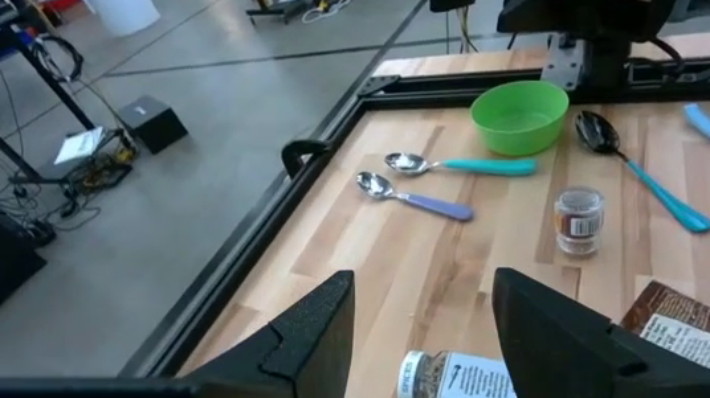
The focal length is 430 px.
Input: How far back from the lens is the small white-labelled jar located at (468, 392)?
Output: Approximately 29.2 centimeters.
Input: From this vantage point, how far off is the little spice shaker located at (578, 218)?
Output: The little spice shaker located at (578, 218) sits about 36.2 centimeters away.
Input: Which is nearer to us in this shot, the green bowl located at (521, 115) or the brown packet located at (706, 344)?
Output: It's the brown packet.
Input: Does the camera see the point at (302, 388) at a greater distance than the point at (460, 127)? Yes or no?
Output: No
